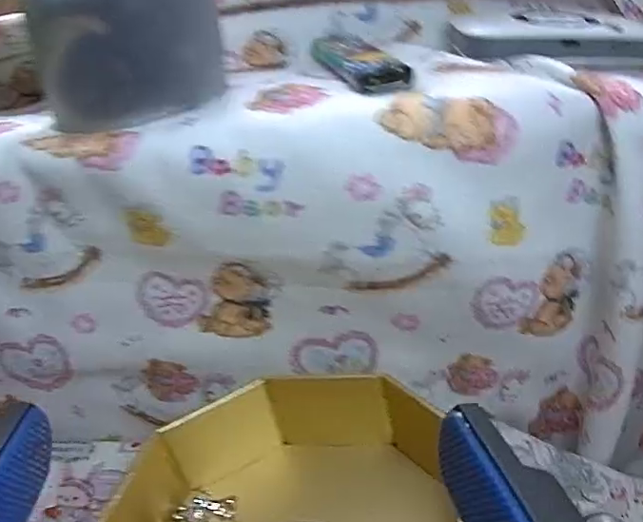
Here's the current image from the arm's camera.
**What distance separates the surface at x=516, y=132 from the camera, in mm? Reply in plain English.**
The surface at x=516, y=132 sits 191 mm from the camera.

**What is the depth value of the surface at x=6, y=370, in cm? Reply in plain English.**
The camera sees the surface at x=6, y=370 at a depth of 23.1 cm.

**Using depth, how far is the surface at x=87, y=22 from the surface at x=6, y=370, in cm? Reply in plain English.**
Taking depth into account, the surface at x=87, y=22 and the surface at x=6, y=370 are 15.6 cm apart.

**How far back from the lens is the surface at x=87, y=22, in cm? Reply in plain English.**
The surface at x=87, y=22 is at a depth of 18.2 cm.

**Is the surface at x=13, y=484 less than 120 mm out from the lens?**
Yes

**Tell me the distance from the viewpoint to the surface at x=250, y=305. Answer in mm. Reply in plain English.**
The surface at x=250, y=305 has a depth from the camera of 225 mm.

